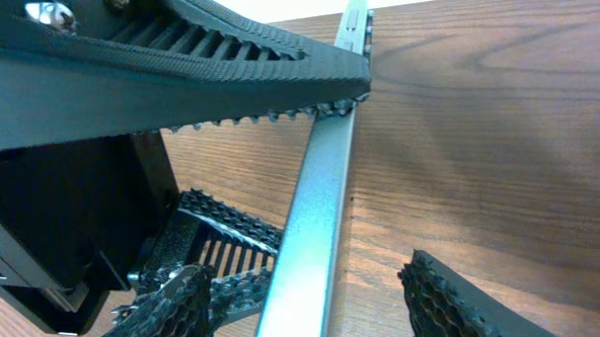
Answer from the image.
> From the camera's point of view, is pixel (483, 51) more than 0.5 meters away? Answer in JSON.
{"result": false}
> the depth at pixel (258, 252) in m? A rough figure will do. Answer in JSON.
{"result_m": 0.14}
> Measure the straight-line distance from pixel (373, 150) to pixel (517, 220). I need it in m. A rough figure will do. Answer in JSON.
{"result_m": 0.14}
> depth of pixel (517, 220)
I need it in m. A rough figure will do. Answer in JSON.
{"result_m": 0.26}
> Out of pixel (596, 302) and pixel (373, 150), which one is the farther away? Answer in JSON.
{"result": "pixel (373, 150)"}
> Roughly how far is pixel (532, 289) from pixel (483, 51) in the actual scene in m? A rough figure will do. Answer in JSON.
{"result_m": 0.24}
